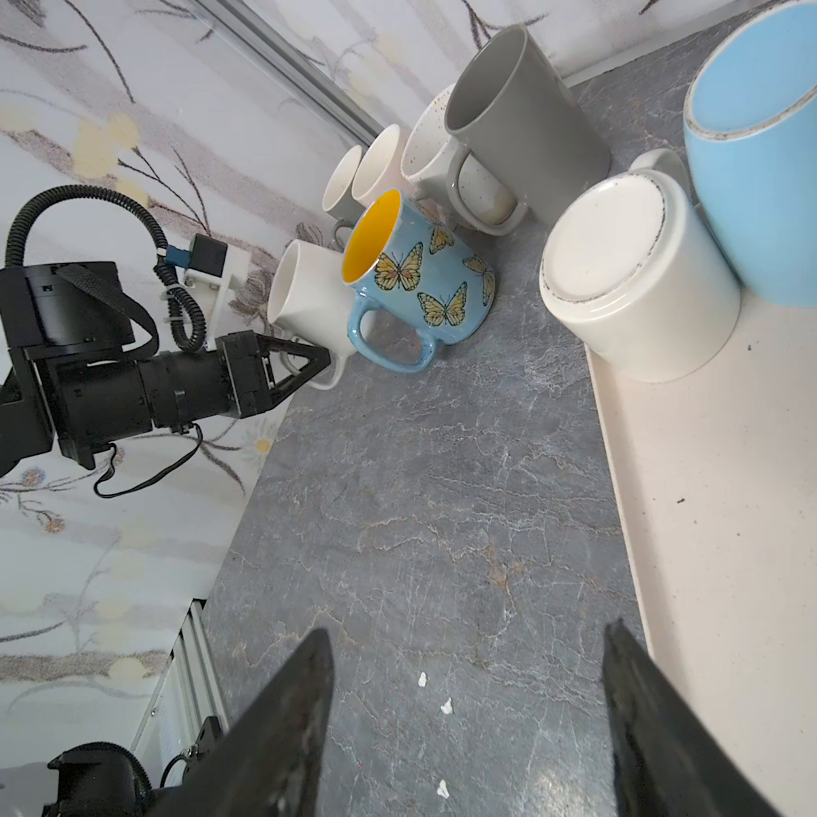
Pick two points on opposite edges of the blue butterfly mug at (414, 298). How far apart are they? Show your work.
True size ≈ 13.0 cm
Edge pixels: (346, 247), (467, 337)
Size in the image = √((467 − 346)² + (337 − 247)²) = 151 px
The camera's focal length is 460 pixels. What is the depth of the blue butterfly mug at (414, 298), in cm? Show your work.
Depth = focal length × true size / size in the image = 460 × 13.0 / 151 = 39.6 cm
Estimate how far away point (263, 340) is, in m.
0.392
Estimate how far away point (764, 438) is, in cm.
22.4
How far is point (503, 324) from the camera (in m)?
0.403
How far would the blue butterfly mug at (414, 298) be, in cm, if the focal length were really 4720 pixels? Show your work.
Depth = focal length × true size / size in the image = 4720 × 13.0 / 151 = 406.4 cm
